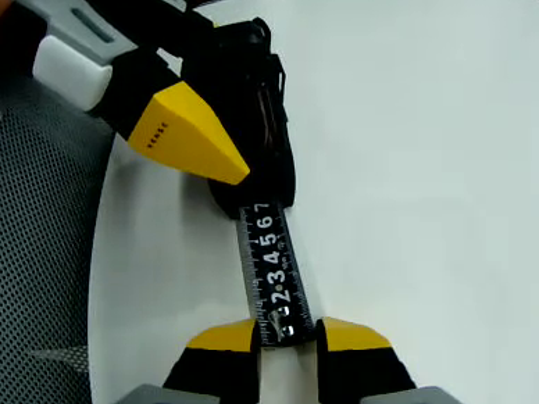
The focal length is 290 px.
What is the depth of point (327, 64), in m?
0.25
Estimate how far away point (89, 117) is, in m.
0.21
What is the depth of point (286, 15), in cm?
32.7
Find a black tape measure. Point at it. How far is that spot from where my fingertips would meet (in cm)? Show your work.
Where the fingertips would meet: pixel (299, 316), depth ≈ 12.5 cm
Black tape measure: pixel (275, 289), depth ≈ 11.9 cm
Ahead = object depth - fingertip depth = 11.9 - 12.5 = -0.6 cm
Right of the fingertips ≈ -1.1 cm
Down from the fingertips ≈ -1.6 cm
Straight-line distance = √(ahead² + right² + down²) = √((-0.6)² + (-1.1)² + (-1.6)²) = 2.0 cm
